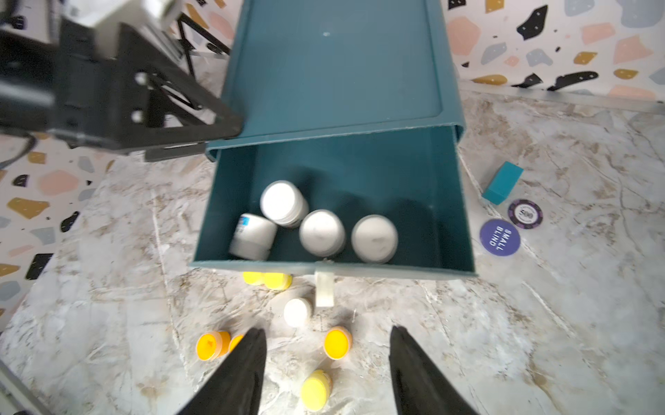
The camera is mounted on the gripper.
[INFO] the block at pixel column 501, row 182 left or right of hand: Right
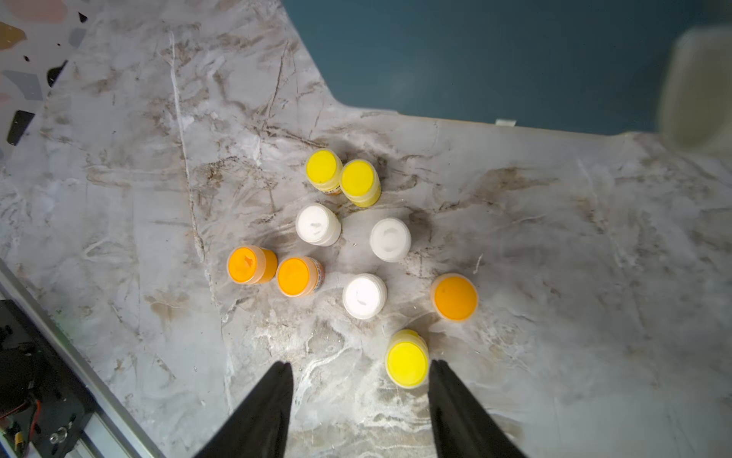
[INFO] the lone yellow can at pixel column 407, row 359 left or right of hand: Right
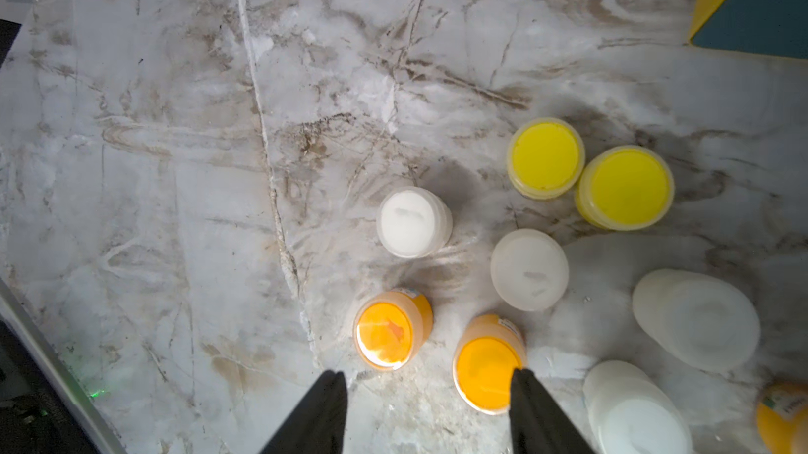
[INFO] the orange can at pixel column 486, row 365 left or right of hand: Right
